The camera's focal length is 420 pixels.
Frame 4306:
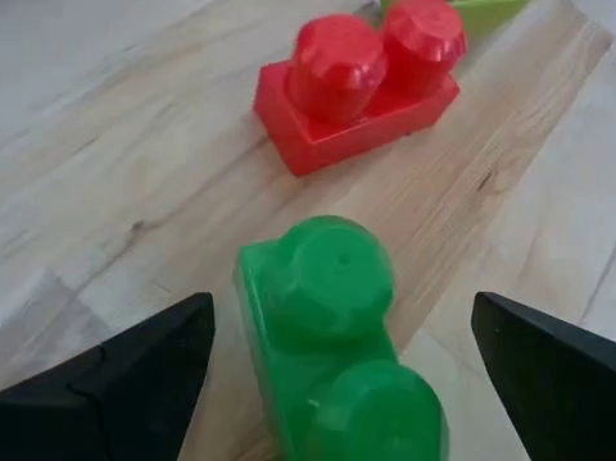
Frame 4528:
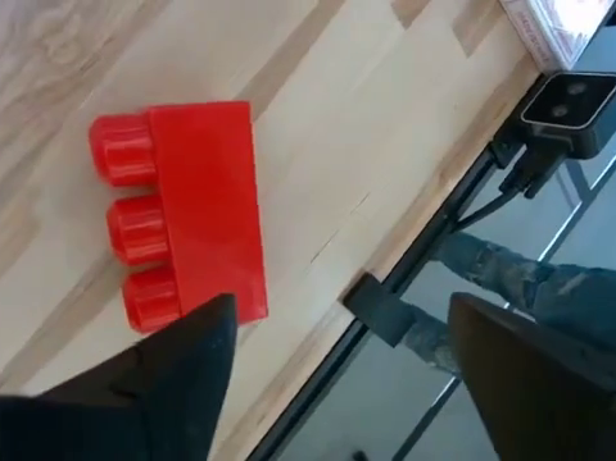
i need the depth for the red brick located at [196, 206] 0.162 m
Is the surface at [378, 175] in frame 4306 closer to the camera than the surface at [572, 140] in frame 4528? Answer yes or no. yes
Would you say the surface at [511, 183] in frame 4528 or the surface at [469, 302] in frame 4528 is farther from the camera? the surface at [511, 183] in frame 4528
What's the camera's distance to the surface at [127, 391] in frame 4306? 0.064 m
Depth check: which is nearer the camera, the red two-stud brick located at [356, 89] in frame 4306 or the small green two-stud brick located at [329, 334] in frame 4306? the small green two-stud brick
